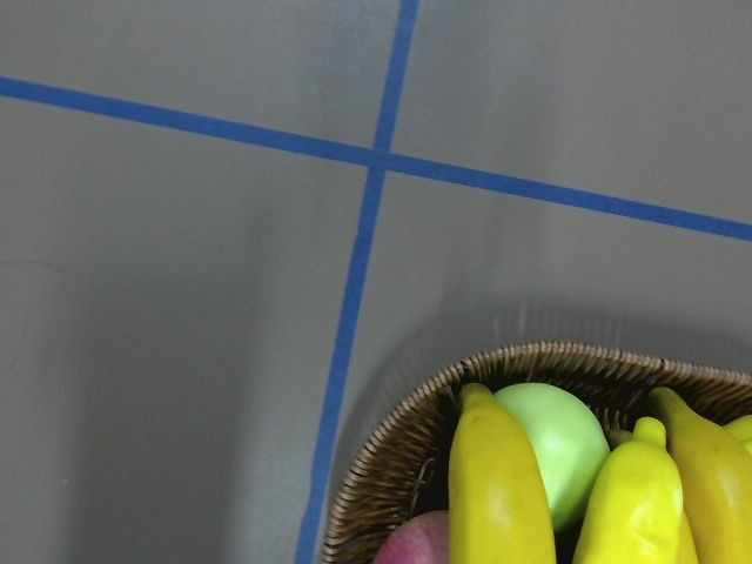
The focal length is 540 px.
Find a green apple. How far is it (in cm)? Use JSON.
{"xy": [552, 451], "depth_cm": 21.9}
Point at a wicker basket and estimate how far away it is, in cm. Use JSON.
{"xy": [394, 451], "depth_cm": 27.4}
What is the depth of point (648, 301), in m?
0.317
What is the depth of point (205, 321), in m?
0.295
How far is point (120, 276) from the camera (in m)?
0.291
